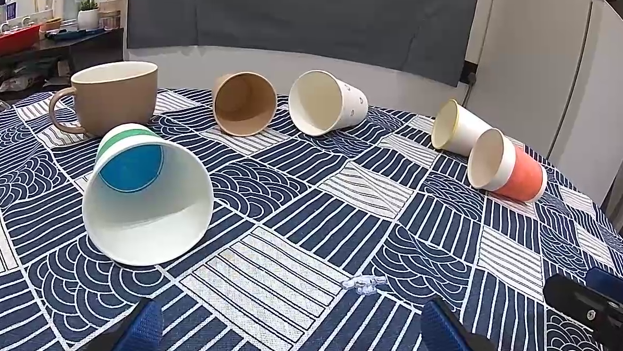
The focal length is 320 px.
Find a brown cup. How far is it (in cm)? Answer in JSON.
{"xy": [244, 103], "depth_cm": 35.5}
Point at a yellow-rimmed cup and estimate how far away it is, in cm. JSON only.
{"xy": [459, 127], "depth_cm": 36.6}
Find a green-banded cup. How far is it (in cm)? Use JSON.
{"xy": [148, 195], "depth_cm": 21.8}
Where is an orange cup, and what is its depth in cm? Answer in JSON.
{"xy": [505, 165], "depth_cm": 28.7}
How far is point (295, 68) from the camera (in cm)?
94.3
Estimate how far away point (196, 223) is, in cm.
19.0
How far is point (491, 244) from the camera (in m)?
0.246
